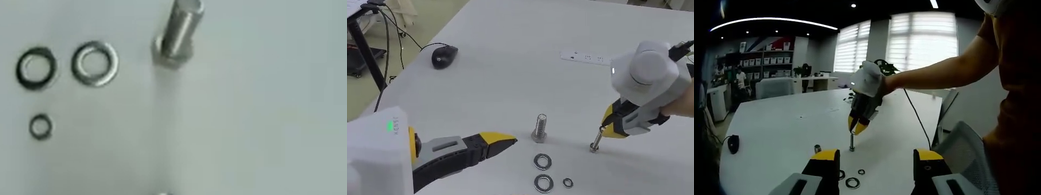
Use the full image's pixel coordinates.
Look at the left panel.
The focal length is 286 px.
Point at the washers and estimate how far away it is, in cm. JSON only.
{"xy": [94, 63], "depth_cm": 20.9}
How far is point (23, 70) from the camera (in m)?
0.20
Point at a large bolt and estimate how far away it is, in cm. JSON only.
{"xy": [180, 26], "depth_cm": 17.3}
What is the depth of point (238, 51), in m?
0.23
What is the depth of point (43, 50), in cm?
20.5
